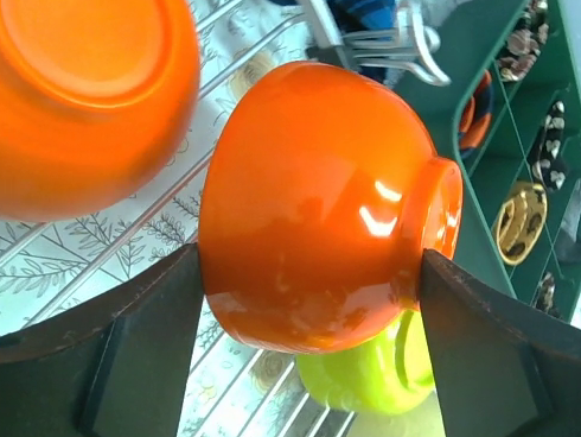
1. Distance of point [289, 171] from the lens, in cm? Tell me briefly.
Point [289, 171] lies at roughly 12.9 cm from the camera.
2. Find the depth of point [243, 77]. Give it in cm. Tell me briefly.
Point [243, 77] sits 27.3 cm from the camera.
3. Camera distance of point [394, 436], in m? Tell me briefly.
In this image, the depth of point [394, 436] is roughly 0.278 m.
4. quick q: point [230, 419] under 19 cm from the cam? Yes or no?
No.
